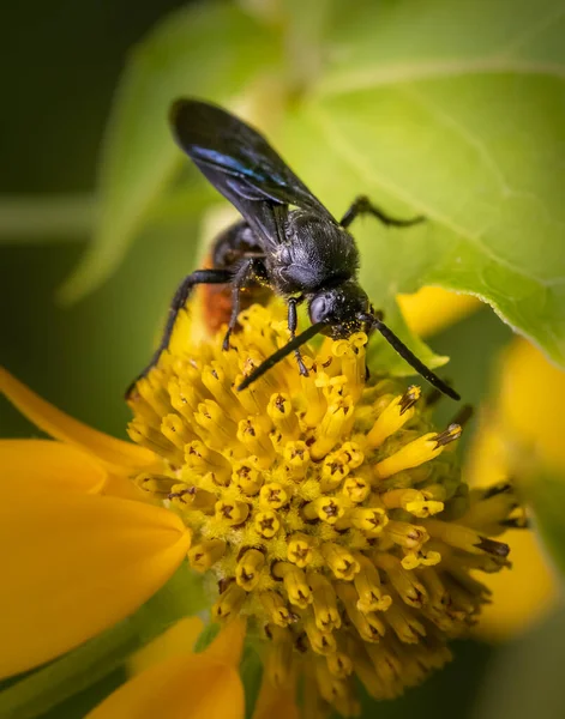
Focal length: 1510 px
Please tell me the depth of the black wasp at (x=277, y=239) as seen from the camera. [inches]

approximately 2.8 in

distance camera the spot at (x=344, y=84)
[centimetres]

approximately 8.3 cm

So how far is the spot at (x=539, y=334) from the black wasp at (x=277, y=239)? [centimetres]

approximately 1.4 cm

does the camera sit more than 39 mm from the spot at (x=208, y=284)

yes

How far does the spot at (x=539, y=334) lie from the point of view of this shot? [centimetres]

approximately 6.3 cm

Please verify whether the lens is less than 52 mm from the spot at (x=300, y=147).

no

